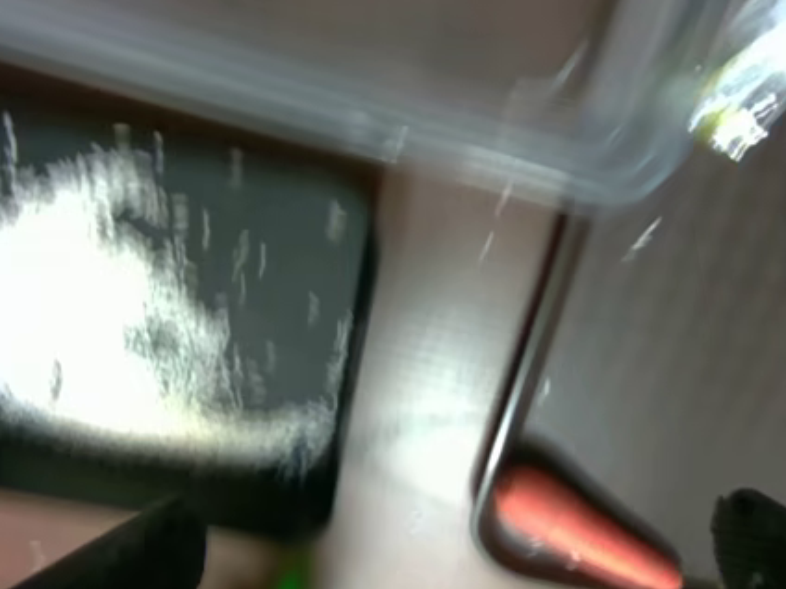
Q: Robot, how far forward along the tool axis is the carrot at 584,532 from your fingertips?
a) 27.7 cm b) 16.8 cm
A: b)
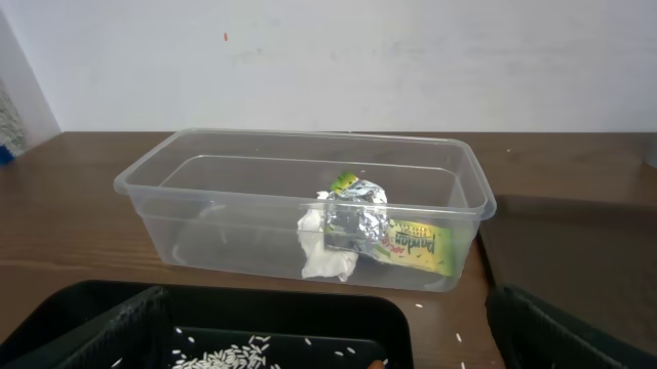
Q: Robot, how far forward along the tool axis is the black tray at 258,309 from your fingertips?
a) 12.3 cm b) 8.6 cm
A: a)
